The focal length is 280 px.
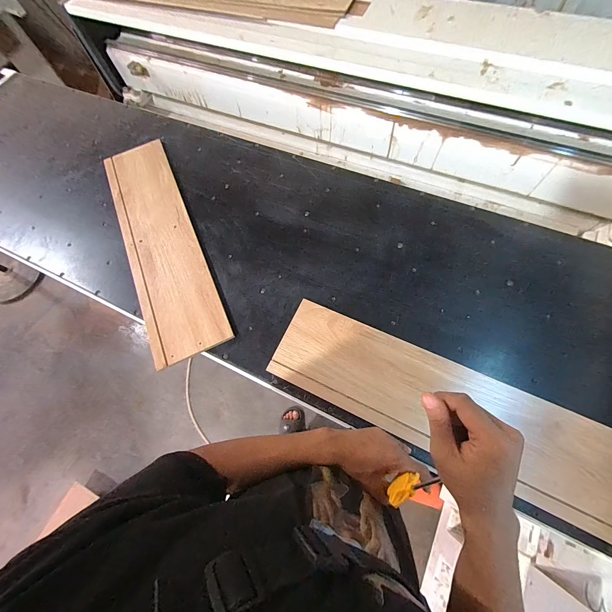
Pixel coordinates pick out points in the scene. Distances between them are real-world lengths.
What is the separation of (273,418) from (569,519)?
3.754 feet

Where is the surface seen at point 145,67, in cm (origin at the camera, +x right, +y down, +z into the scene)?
(-65.8, -98.0, 116.5)

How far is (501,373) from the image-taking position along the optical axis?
22.39 inches

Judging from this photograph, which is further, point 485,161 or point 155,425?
point 155,425

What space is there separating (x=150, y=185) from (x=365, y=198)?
1.958ft

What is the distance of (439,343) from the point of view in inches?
23.34

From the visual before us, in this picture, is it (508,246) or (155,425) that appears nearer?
(508,246)

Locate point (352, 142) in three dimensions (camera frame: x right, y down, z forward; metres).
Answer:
(0.169, -0.595, 1.034)

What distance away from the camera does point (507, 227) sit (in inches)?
26.00

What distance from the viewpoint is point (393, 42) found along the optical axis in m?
0.80

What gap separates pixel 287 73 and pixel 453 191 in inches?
28.70

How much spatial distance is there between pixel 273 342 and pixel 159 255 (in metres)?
0.37

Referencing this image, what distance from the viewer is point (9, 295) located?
6.073 feet

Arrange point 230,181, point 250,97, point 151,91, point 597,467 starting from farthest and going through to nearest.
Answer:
point 151,91 → point 250,97 → point 230,181 → point 597,467

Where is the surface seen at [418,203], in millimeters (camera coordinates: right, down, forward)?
(283, -259, 717)

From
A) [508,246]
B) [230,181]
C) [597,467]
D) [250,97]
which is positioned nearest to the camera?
[597,467]

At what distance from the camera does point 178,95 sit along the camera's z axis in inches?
47.88

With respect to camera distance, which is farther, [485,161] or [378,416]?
[485,161]

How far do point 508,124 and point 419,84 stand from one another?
322 millimetres

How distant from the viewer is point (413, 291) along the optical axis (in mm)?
632

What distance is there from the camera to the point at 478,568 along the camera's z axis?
10.92 inches

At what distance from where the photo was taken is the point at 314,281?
25.99 inches

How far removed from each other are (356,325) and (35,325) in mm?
1938
